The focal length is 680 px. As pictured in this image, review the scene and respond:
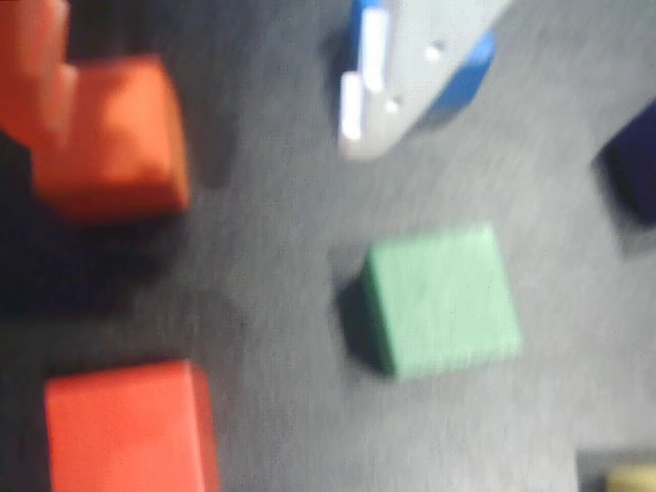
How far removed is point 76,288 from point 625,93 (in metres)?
0.14

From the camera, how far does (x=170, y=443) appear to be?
4.39 inches

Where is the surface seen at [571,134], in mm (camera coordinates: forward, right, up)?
(158, 52, 26)

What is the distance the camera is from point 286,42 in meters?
0.16

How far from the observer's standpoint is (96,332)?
0.456ft

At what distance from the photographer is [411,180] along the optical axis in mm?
153

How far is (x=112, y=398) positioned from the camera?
0.11 metres

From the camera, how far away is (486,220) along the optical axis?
15.2 centimetres

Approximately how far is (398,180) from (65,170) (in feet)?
0.23

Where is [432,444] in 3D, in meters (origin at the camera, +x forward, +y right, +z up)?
(0.138, 0.017, -0.042)

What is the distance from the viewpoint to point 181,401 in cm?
11.4

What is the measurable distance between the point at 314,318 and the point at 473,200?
0.04 metres

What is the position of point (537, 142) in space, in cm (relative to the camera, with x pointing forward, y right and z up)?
(15.7, 4.4, 2.4)

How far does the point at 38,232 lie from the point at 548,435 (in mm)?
119

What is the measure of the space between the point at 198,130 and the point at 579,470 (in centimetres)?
11.2

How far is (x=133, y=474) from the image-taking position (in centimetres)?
10.9

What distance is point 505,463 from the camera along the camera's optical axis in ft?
0.45

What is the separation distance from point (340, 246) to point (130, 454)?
0.06 metres
